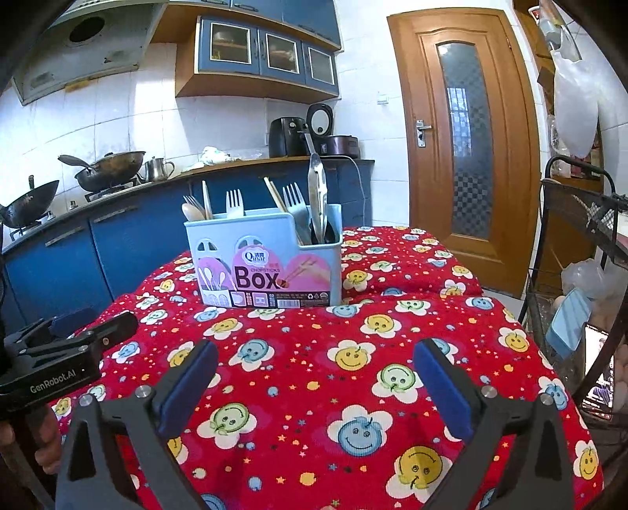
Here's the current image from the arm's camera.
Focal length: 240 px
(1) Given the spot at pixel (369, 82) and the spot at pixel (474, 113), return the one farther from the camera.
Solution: It would be the spot at pixel (369, 82).
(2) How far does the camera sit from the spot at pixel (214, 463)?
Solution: I'd estimate 10.3 cm.
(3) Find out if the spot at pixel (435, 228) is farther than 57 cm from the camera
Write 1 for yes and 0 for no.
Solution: 1
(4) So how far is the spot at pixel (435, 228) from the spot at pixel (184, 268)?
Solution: Estimated: 143.3 cm.
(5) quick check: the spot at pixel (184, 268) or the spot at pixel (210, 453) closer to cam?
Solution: The spot at pixel (210, 453) is the nearer one.
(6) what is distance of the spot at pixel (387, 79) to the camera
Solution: About 116.5 cm.
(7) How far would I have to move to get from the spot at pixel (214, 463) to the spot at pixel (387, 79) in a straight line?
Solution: Somewhere around 184.2 cm.
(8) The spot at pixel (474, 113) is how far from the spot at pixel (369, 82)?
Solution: That's roughly 74.2 cm.
